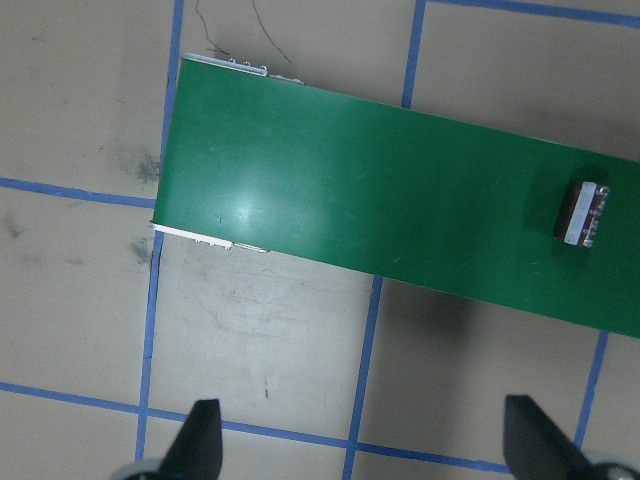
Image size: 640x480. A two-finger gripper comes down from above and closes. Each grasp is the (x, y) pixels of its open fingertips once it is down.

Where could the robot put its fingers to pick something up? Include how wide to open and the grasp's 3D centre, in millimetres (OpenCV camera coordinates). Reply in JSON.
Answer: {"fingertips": [[553, 207], [606, 220]], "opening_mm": 47, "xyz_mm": [224, -22, 404]}

